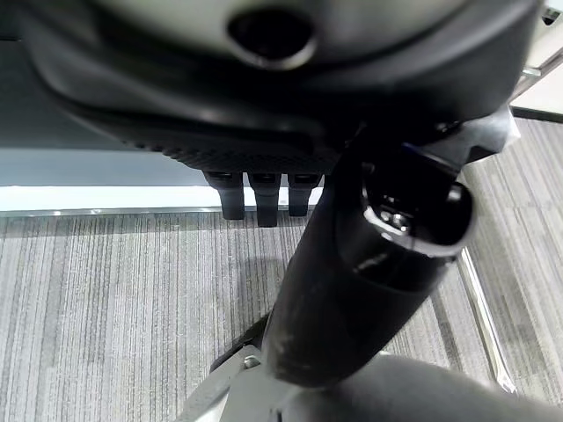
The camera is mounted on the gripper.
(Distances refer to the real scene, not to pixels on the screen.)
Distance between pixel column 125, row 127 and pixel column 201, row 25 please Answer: 3.1 centimeters
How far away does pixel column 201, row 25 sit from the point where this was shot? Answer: 4.5 centimeters
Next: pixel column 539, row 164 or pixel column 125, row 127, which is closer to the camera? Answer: Pixel column 125, row 127
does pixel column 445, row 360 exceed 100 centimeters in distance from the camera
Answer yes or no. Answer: No
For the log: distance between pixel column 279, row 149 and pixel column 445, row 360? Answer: 76.9 centimeters
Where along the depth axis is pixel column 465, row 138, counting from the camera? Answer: 6.2 centimeters
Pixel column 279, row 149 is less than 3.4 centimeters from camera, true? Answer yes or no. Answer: No
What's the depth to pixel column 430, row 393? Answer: 8.2 centimeters
